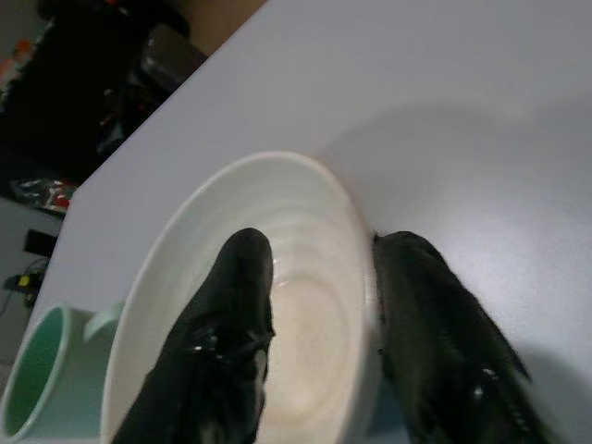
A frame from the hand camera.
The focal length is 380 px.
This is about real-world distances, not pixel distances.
<question>Straight-line distance, the spot at pixel (x=544, y=339) to the spot at pixel (x=476, y=255)? Tell me briefly.</question>
<answer>Straight line: 0.037 metres.</answer>
<question>Depth comparison between the spot at pixel (x=400, y=224) and the spot at pixel (x=322, y=81): which is farther? Answer in a sentence.</question>
<answer>The farther one is the spot at pixel (x=322, y=81).</answer>
<question>In this picture, how far from the camera is the spot at pixel (x=155, y=259)? Answer in a sentence.</question>
<answer>That's 0.201 metres.</answer>
<question>Depth of the spot at pixel (x=386, y=140) from the viewer? Tell me briefly.</question>
<answer>Looks like 0.201 metres.</answer>
<question>How far back from the lens is the spot at pixel (x=301, y=109)? Tell me briefly.</question>
<answer>About 0.269 metres.</answer>
<question>At what distance from the camera does the spot at pixel (x=544, y=339) appear? Answer in a sentence.</question>
<answer>The depth is 0.124 metres.</answer>
